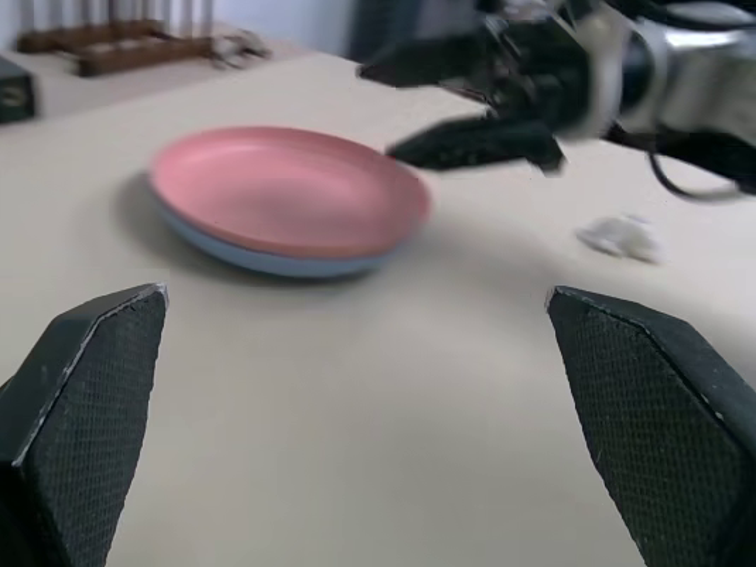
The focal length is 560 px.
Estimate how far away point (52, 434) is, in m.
0.061
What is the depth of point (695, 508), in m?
0.064
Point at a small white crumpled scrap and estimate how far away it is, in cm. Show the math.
Pixel: (618, 236)
Opposite edges: (580, 228), (655, 242)
Size in the image = sqrt((655 - 580)^2 + (242 - 228)^2) = 76 px
Real size ≈ 5.8 cm
Distance = focal length * real size / size in the image = 560 * 5.8 / 76 = 42.7 cm
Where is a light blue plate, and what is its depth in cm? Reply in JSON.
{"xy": [277, 265], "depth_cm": 30.7}
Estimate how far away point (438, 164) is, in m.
0.298
